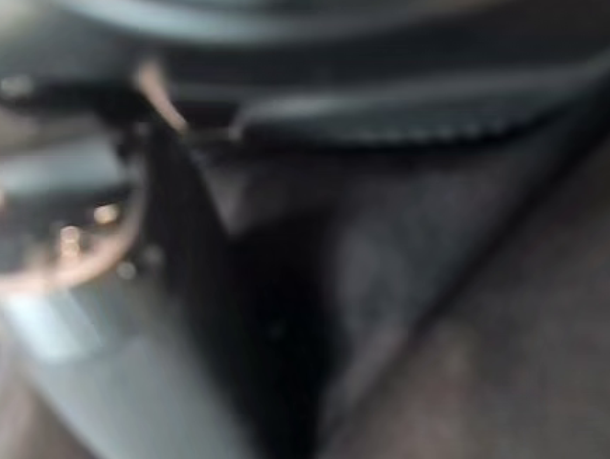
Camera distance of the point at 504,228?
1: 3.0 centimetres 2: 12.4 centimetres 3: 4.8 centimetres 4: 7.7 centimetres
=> 4
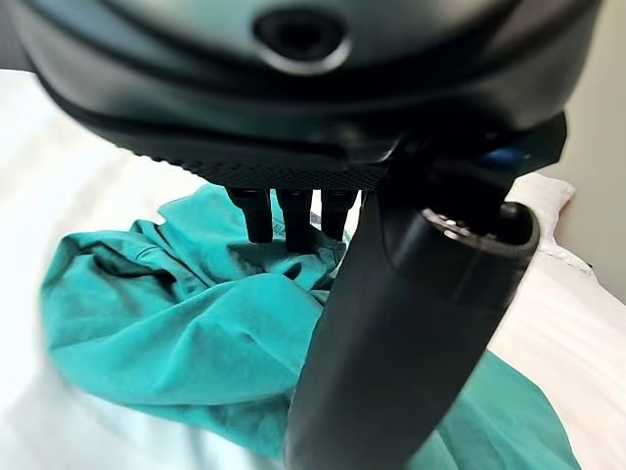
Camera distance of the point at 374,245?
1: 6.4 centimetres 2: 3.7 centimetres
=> 1
